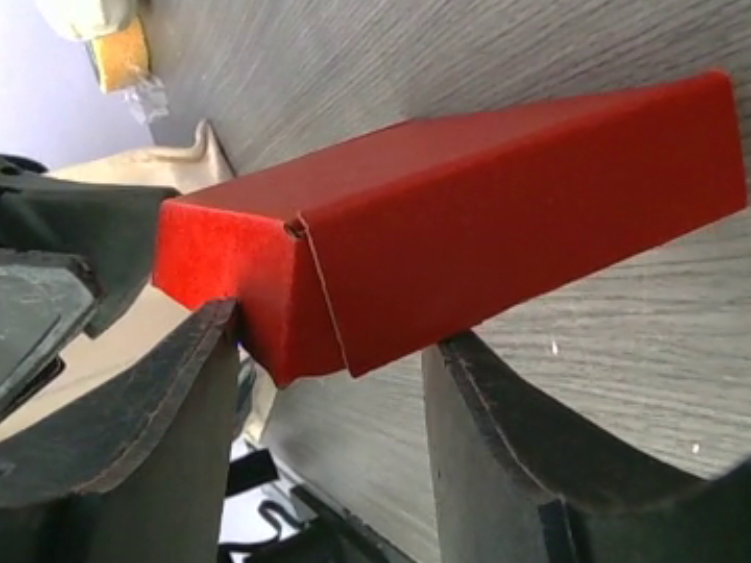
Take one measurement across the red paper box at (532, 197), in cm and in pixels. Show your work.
Actual span ≈ 9.0 cm
Edge pixels: (235, 298), (737, 128)
Apparent span = √((737 - 235)² + (298 - 128)²) = 530 px
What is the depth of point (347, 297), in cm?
11.9
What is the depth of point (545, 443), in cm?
8.5
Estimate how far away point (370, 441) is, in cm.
42.0
